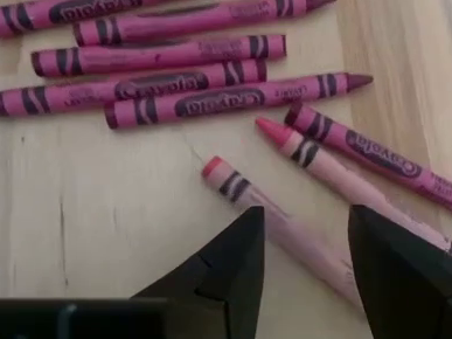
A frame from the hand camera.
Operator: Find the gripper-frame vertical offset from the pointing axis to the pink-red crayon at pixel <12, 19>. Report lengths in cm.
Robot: I'd say 5.4 centimeters up.
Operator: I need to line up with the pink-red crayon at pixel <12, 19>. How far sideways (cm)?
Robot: It's 9.5 centimeters to the left.
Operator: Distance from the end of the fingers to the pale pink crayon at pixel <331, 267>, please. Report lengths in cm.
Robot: I'd put it at 2.4 centimeters.
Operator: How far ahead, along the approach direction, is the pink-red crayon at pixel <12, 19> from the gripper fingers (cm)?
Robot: Roughly 3.1 centimeters.
